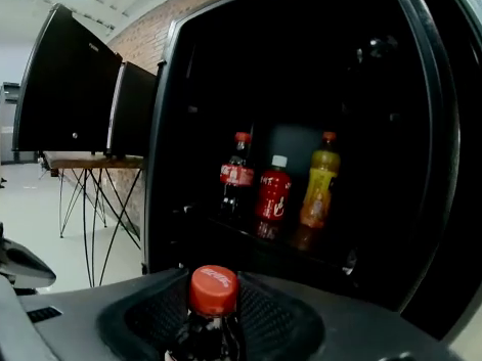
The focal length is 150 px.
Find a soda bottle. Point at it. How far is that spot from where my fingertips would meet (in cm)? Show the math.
Where the fingertips would meet: at (210, 266), depth ~ 10.7 cm
Soda bottle: at (236, 176), depth ~ 26.4 cm
Ahead = object depth - fingertip depth = 26.4 - 10.7 = 15.7 cm
Right of the fingertips ~ 3.6 cm
Down from the fingertips ~ -8.4 cm
Total distance = sqrt(ahead**2 + right**2 + down**2) = sqrt(15.7**2 + 3.6**2 + (-8.4)**2) = 18.2 cm
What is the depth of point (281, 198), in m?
0.313
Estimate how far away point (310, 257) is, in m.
0.193
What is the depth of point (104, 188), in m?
1.598
